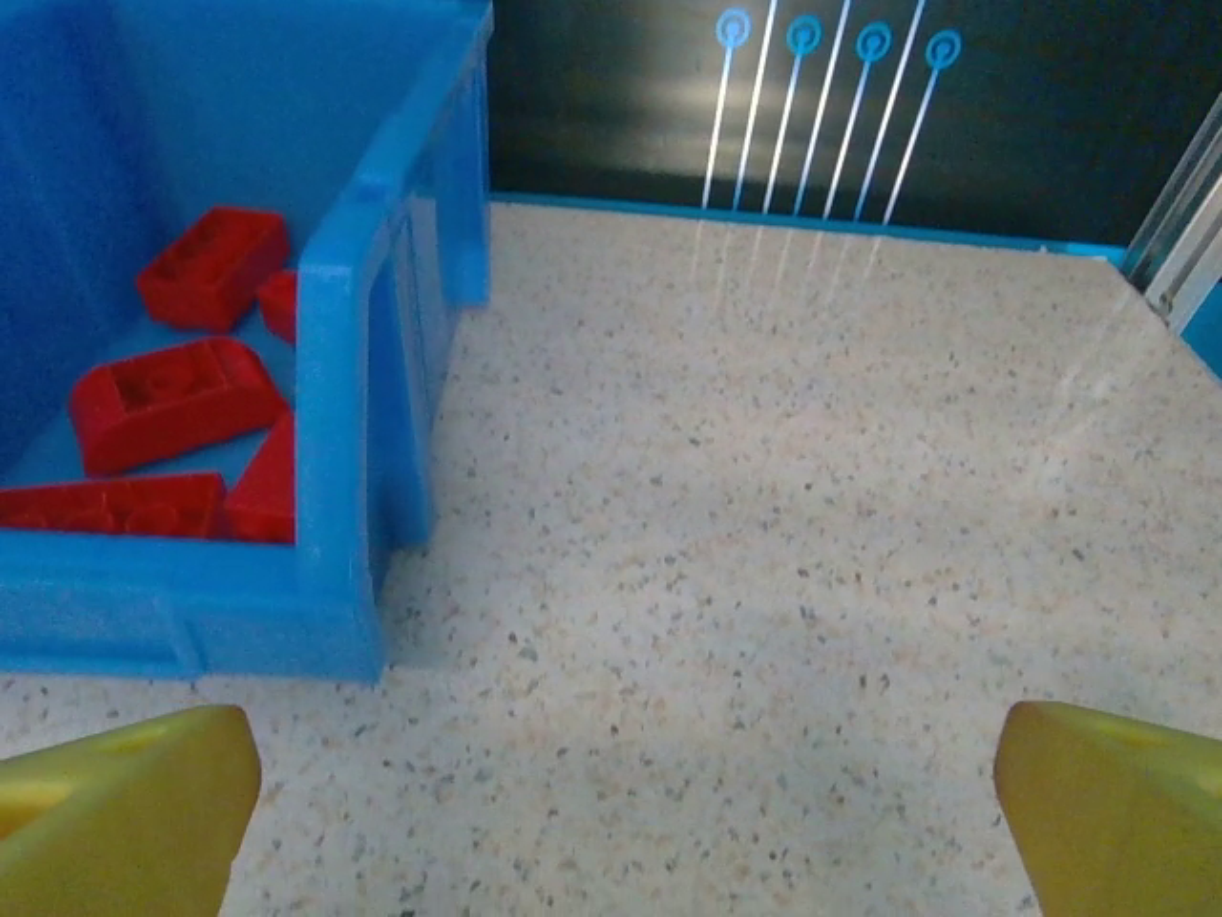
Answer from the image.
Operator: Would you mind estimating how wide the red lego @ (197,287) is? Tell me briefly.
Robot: roughly 3.9 cm
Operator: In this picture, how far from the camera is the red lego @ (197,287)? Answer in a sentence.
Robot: It's 28.0 cm away.
